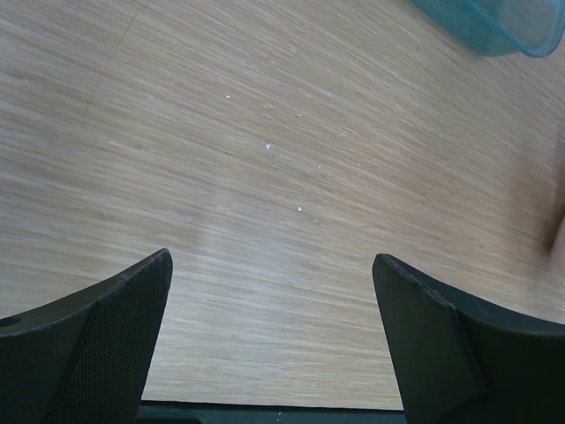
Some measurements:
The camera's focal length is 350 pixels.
### Order the spot at pixel x=494, y=159 and the spot at pixel x=290, y=228 by distance to the camera: which is closest?
The spot at pixel x=290, y=228

### Which one is closer to the lens, the spot at pixel x=38, y=115 or the spot at pixel x=322, y=55, in this image?
The spot at pixel x=38, y=115

### depth from camera for the spot at pixel x=107, y=329
~89 millimetres

### At what distance from the camera does the spot at pixel x=486, y=99 appear?
~523 millimetres

